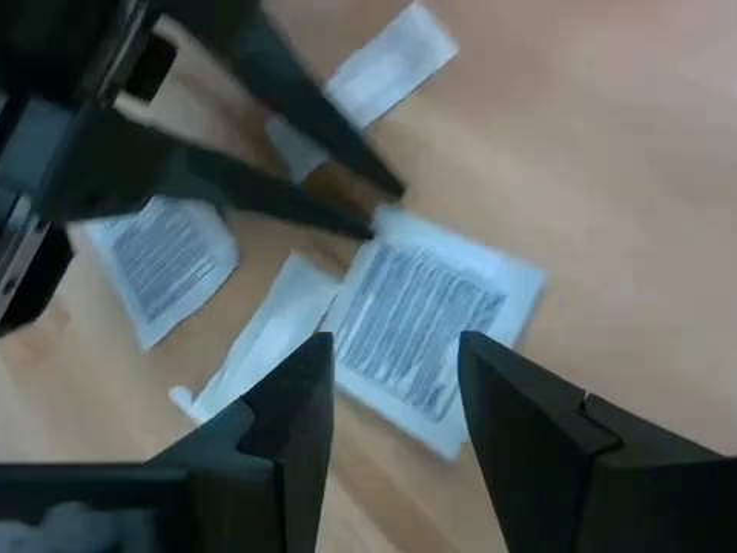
Q1. Need depth of pixel (573, 515) from the camera. In mm, please. Leave out the unit.
A1. 67

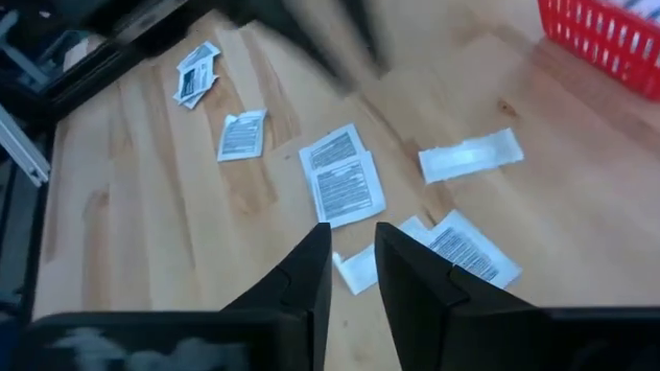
Q2. Need depth of pixel (177, 79) from the camera. In mm, please. Leave out the unit.
A2. 407

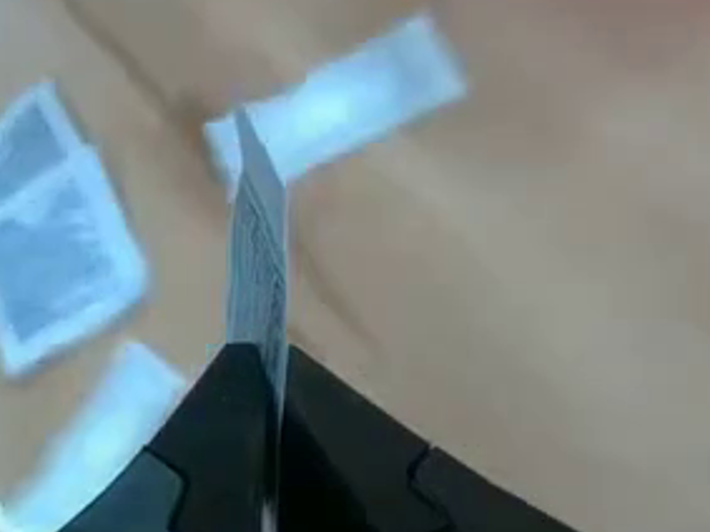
Q3. Need depth of pixel (603, 91) from the camera. In mm, please. Leave out the unit.
A3. 187

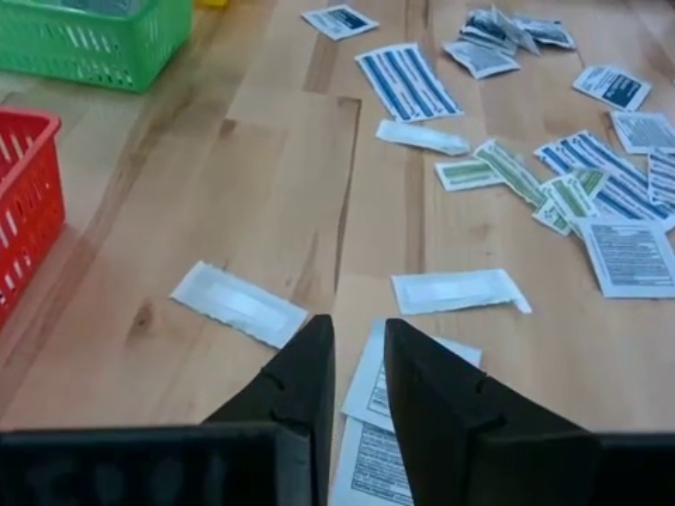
Q4. Need depth of pixel (193, 413) from the camera. In mm, please. Leave out the unit.
A4. 175

